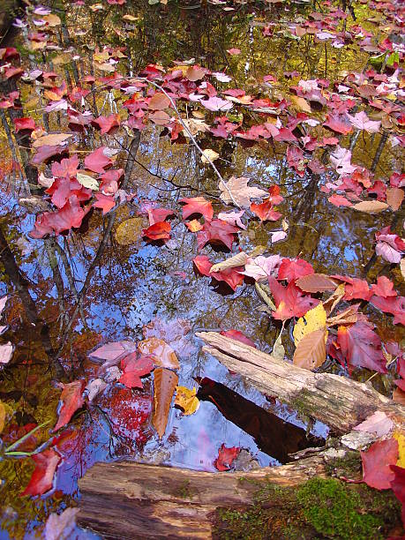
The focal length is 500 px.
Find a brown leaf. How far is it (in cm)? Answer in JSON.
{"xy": [162, 398], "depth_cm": 62.9}
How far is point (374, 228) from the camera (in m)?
0.909
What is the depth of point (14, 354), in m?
0.672
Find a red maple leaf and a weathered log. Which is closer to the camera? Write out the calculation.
Red maple leaf: pixel (59, 219), depth ≈ 82.2 cm
Weathered log: pixel (174, 496), depth ≈ 51.2 cm
Depths: 51.2 < 82.2
Closer: weathered log
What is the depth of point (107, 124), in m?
1.056
